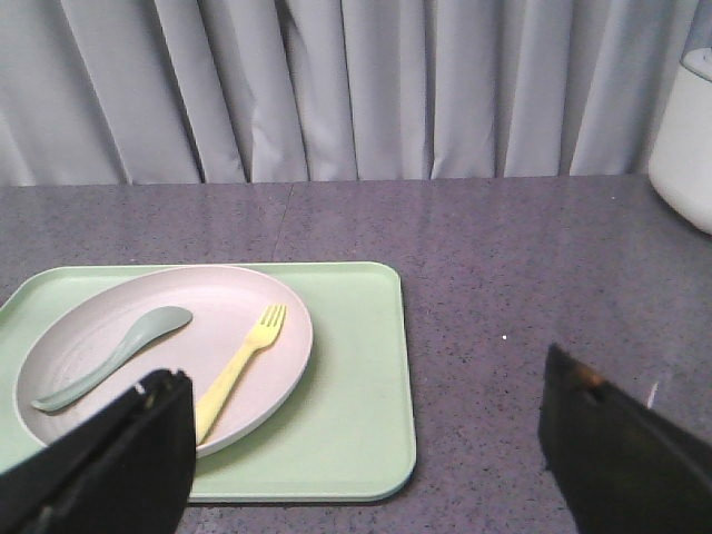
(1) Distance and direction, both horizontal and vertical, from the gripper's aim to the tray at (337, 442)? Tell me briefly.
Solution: About 1.5 cm left and 19.1 cm down.
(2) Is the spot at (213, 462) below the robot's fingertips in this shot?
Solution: Yes.
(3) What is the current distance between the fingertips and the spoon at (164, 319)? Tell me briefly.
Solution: The spoon is 40.9 cm away.
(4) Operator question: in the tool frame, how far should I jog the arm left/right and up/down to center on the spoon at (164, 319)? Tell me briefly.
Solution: The gripper should go 17.3 cm left and 15.5 cm down.
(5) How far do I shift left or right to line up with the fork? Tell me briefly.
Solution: Roughly 8.5 cm left for the fork.
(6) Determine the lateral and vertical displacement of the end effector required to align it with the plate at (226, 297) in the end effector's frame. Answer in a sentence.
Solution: It's 12.6 cm left and 15.0 cm down in the gripper's frame.
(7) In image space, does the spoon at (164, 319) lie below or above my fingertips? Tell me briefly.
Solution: In the shot, the spoon at (164, 319) is above the fingertips.
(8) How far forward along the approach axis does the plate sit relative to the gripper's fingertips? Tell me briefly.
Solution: Around 37.4 cm to go.
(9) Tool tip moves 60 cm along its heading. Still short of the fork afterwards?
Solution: no
